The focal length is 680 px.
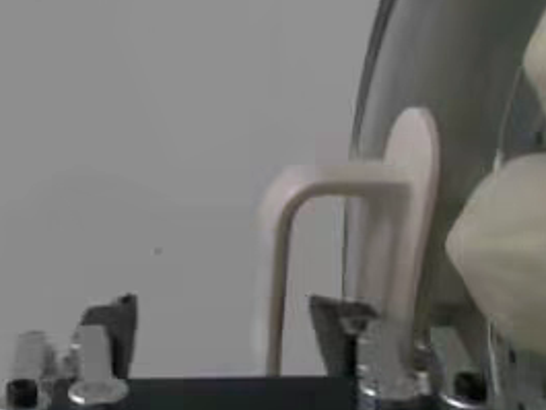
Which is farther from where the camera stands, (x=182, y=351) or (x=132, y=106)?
(x=182, y=351)

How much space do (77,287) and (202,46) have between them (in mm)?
210

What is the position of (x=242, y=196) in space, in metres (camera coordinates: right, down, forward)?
(-0.025, -0.007, 0.525)

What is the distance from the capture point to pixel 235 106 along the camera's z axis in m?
0.511

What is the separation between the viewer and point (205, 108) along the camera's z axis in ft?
1.668

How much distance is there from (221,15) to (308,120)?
10.3 cm

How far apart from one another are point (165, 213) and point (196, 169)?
4.1 centimetres

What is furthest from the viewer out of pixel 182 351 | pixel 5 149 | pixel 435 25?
pixel 182 351

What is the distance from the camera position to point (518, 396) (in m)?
0.327

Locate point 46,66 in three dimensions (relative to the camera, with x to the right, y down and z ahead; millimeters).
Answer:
(-171, -104, 488)

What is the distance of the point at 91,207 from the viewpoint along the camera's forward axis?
1.679ft

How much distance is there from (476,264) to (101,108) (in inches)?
12.72

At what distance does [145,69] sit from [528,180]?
1.035 feet

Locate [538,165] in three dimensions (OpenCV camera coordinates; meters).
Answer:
(0.098, -0.015, 0.267)

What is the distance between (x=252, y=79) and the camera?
0.509m

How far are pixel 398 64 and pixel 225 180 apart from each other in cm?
23.5

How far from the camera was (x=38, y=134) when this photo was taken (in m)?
0.496

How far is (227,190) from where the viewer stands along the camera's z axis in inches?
20.57

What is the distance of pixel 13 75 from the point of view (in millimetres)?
486

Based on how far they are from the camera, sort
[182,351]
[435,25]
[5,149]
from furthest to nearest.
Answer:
1. [182,351]
2. [5,149]
3. [435,25]

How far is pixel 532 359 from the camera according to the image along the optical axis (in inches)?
12.41

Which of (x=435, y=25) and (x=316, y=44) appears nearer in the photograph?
(x=435, y=25)
